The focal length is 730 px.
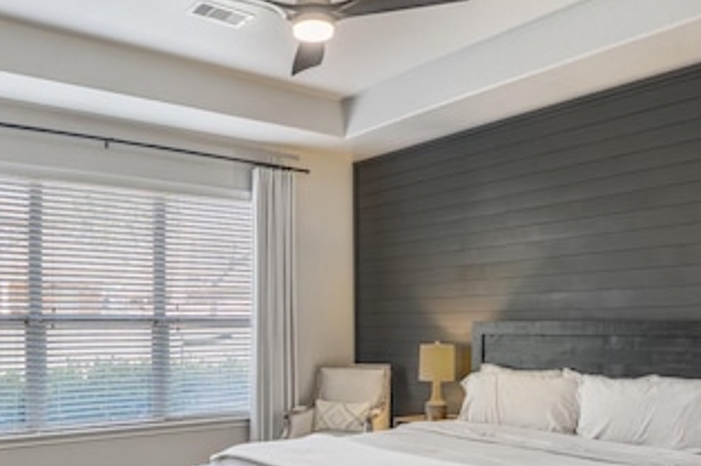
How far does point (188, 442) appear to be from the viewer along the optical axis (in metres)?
5.37

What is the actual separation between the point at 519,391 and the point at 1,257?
342 centimetres

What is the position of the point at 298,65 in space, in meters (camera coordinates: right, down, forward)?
(-0.26, -0.81, 3.68)

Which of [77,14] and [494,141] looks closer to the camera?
[77,14]

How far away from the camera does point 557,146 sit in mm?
4872

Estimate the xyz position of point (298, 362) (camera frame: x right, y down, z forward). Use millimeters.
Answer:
(-434, 1068, 5890)

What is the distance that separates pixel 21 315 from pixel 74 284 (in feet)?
1.36

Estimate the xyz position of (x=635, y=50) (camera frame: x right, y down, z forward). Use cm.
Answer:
(147, -93, 396)

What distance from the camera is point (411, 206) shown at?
594 cm

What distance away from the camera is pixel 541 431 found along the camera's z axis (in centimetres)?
408

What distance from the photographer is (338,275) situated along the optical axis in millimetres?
6338

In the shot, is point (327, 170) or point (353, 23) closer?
point (353, 23)

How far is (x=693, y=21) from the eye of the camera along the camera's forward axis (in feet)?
11.8

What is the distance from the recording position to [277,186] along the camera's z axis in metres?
5.89

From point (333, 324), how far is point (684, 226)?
300 cm

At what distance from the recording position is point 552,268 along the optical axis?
4830 millimetres

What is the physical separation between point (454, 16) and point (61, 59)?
7.47 feet

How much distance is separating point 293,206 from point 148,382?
1814 millimetres

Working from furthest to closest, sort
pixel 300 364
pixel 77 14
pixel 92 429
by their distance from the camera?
pixel 300 364 > pixel 92 429 > pixel 77 14

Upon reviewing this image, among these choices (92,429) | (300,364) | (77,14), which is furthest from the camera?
(300,364)

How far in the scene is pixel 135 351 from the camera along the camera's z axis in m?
5.24

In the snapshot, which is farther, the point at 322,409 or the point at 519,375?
the point at 322,409

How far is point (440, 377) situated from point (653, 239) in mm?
1711
